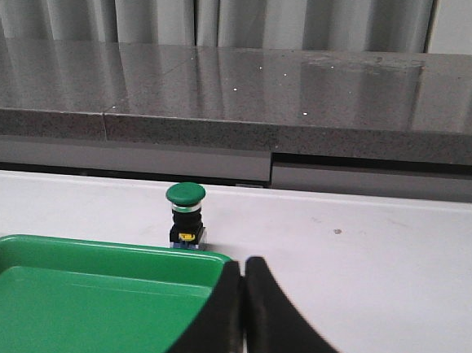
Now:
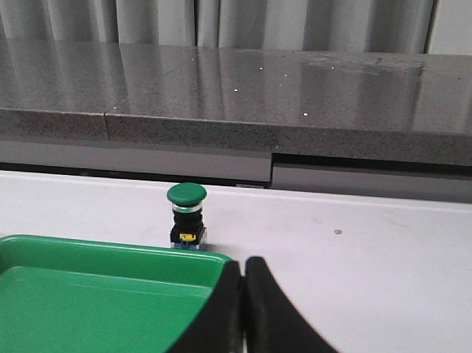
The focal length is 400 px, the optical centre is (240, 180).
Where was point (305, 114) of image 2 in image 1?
[304, 113]
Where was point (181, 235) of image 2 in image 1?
[180, 235]
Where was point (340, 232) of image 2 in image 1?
[340, 231]
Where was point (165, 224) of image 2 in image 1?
[164, 224]
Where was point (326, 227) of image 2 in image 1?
[326, 226]
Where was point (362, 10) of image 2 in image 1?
[361, 10]
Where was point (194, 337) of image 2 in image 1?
on the gripper
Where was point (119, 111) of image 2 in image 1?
[118, 111]
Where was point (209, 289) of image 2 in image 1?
[209, 289]
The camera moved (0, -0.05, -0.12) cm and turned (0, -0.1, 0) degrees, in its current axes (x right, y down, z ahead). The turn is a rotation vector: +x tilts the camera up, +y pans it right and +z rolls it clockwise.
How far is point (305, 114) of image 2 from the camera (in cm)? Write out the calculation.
In image 1: (304, 113)
Lens distortion: small
With the camera's turn undone = (304, 113) rotated by (0, 0.1, 0) degrees = (305, 113)
Parallax in y = 113 − 114 = -1 px, too small to triangulate
Depth by eye ≈ 55.1 cm
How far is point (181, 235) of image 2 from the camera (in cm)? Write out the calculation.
In image 1: (180, 235)
Lens distortion: small
With the camera's turn undone = (180, 235) rotated by (0, 0.1, 0) degrees = (181, 235)
Parallax in x = 181 − 181 = 0 px, too small to triangulate
Depth by eye ≈ 39.4 cm
